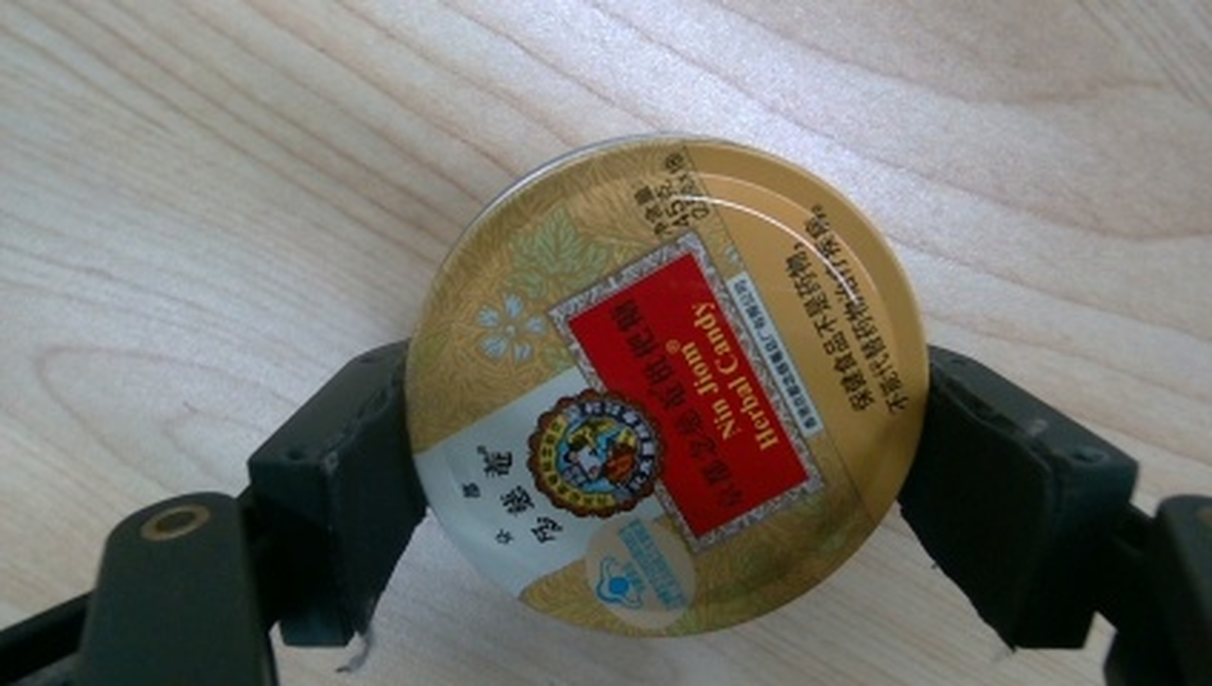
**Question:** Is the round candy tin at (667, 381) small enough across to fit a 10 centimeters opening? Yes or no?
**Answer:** yes

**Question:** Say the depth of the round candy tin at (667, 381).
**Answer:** That's 2.9 inches.

